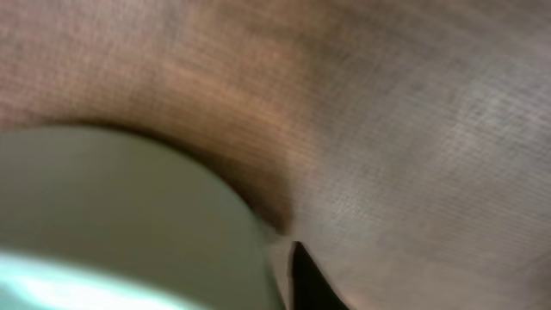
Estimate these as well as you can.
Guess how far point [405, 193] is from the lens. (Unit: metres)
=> Point [405, 193] sits about 0.097 metres away.
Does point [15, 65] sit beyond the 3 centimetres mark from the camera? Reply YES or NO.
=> YES
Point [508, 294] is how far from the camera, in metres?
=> I'd estimate 0.143 metres.
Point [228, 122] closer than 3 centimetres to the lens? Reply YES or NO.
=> NO
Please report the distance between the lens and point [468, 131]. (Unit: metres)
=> Looks like 0.084 metres.
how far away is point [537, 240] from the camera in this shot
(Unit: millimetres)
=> About 118 millimetres from the camera.
